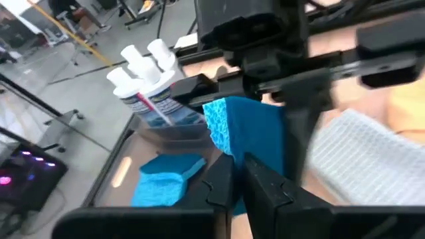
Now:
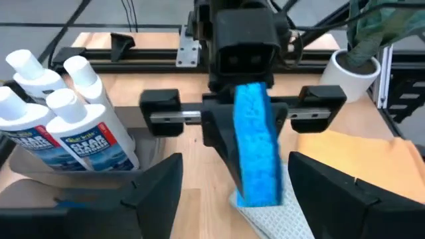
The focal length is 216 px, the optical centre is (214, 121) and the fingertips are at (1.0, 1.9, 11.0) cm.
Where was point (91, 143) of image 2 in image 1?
[168, 101]
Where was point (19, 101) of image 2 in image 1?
[127, 77]
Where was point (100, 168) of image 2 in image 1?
[181, 125]
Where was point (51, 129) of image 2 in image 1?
[142, 91]
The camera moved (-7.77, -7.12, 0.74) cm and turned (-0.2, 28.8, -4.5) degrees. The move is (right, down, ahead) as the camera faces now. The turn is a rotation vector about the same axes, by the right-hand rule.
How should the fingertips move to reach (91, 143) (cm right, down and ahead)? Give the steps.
In image 1: (168, 101)
Lens distortion: small
Without the rotation = (168, 101) rotated by (0.2, -28.8, 4.5) degrees = (30, 85)
Parallax in x = 30 - 91 = -61 px
Pixels from centre = 30 - 214 = -184 px
Depth = (focal length * move right - pixels from centre * move ahead) / parallax = (216 * (-7.77) - (-184) * 0.74) / (-61) = (-1678.32 - (-136.16)) / (-61) = -1542.16 / (-61) = 25.3 cm
Right of the camera ≈ -14.6 cm
Down from the camera ≈ 2.5 cm
Offset = (right, down, depth) - fingertips = (-14.6, 2.5, 25.3) - (1.0, 1.9, 11.0) = (-15.6, 0.6, 14.3) cm
If I closed now, would that point be between the fingertips? no
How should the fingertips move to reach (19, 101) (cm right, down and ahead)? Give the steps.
In image 1: (127, 77)
Lens distortion: small
Without the rotation = (127, 77) rotated by (0.2, -28.8, 4.5) degrees = (-43, 40)
Parallax in x = -43 - 19 = -62 px
Pixels from centre = -43 - 214 = -257 px
Depth = (focal length * move right - pixels from centre * move ahead) / parallax = (216 * (-7.77) - (-257) * 0.74) / (-62) = (-1678.32 - (-190.18)) / (-62) = -1488.14 / (-62) = 24.0 cm
Right of the camera ≈ -22.0 cm
Down from the camera ≈ -2.2 cm
Offset = (right, down, depth) - fingertips = (-22.0, -2.2, 24.0) - (1.0, 1.9, 11.0) = (-23.0, -4.1, 13.0) cm
If I closed now, would that point be between the fingertips? no
